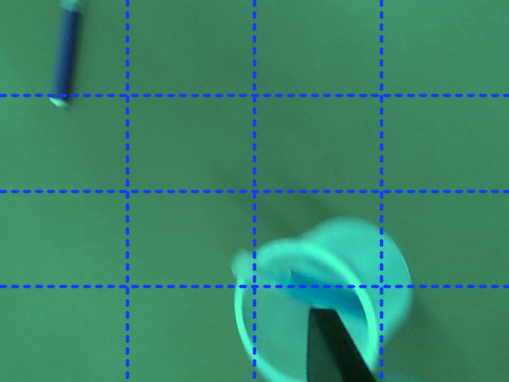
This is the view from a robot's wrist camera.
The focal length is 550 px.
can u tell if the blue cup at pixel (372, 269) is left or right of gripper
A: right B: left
A: right
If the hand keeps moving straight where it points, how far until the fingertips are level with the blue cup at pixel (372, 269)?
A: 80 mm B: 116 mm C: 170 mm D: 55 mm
C: 170 mm
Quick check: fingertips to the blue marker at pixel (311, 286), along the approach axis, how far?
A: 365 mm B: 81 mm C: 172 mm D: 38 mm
C: 172 mm
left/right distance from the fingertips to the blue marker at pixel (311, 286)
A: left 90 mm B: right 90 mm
B: right 90 mm
